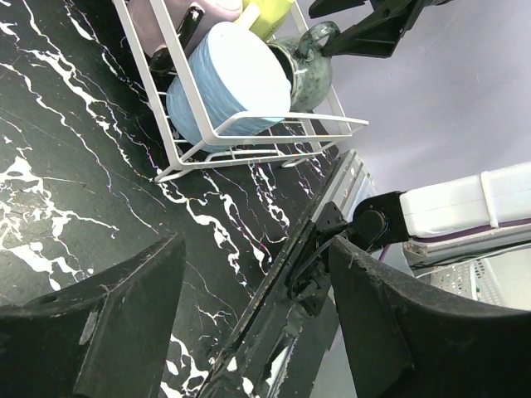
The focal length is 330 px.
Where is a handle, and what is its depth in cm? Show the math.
Pixel: (323, 29)
Opposite edges: (297, 52), (335, 23)
Size in the image = sqrt((335 - 297)**2 + (52 - 23)**2) = 48 px
True size ~ 5.1 cm
Depth = focal length * true size / size in the image = 330 * 5.1 / 48 = 35.1 cm
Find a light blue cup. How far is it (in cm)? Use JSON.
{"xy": [238, 75], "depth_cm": 27.3}
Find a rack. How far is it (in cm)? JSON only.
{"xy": [181, 162], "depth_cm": 29.6}
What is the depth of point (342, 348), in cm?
45.7
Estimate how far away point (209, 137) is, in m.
0.264
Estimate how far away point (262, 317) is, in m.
0.376
